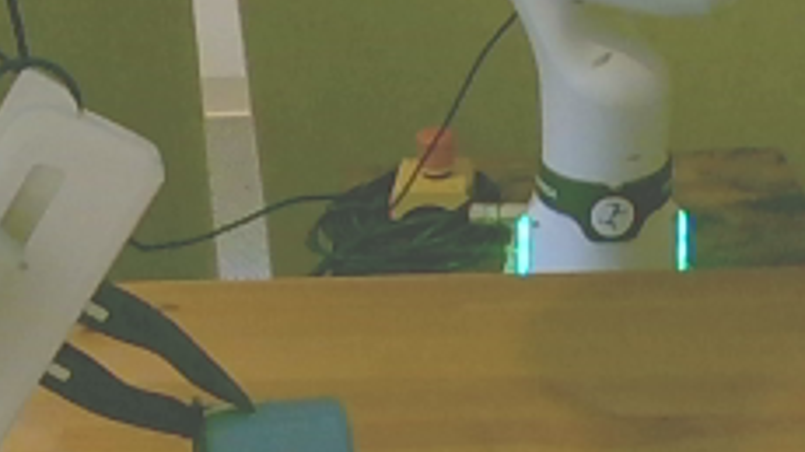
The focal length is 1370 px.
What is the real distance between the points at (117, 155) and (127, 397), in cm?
12.4
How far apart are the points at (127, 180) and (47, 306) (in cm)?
7.3
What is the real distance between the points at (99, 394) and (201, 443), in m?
0.058
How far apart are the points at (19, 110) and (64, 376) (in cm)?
13.3
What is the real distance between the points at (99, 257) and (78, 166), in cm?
4.5
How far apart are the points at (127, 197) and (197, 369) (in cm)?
9.6
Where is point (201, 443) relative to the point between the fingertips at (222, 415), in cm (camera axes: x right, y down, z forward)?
-1.0, 1.4, -0.8
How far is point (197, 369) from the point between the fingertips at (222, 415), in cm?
3.5
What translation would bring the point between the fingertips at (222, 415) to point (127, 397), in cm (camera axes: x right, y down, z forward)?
-4.4, -0.9, -2.5
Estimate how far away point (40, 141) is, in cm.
62.7
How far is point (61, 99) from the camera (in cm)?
63.6
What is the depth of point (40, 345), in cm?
66.3
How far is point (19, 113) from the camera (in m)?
0.622
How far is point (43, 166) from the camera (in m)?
0.634
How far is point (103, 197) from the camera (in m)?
0.642
